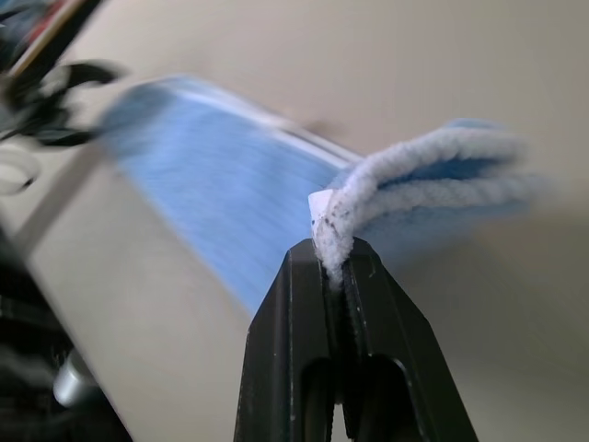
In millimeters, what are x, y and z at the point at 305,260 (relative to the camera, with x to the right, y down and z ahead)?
(3, 8, 73)

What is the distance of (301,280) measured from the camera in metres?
0.07

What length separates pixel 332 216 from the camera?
0.08m

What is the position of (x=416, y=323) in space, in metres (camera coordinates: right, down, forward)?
(0.022, 0.018, 0.062)

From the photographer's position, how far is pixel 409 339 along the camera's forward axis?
0.06 meters

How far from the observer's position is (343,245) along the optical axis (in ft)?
0.24

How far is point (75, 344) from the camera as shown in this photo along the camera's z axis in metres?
0.31

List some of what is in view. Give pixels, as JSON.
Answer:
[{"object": "small white label", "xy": [317, 207]}]

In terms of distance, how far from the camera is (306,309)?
0.206 ft

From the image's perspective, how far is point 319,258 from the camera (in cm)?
7.4

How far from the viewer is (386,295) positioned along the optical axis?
6.5 cm
